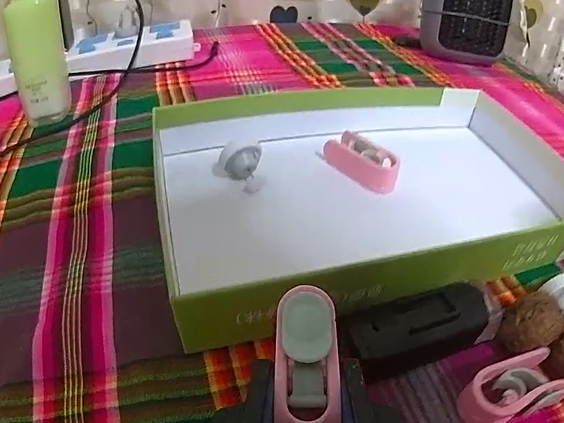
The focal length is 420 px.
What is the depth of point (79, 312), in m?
0.17
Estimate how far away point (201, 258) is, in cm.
19.2
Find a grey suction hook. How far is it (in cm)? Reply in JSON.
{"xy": [241, 163], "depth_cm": 22.1}
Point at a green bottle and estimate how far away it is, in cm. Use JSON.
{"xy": [36, 38], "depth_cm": 22.8}
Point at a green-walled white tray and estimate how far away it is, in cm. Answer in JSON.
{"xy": [542, 251], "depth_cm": 19.1}
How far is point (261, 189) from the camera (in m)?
0.23
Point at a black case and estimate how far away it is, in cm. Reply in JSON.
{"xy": [417, 328], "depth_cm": 15.0}
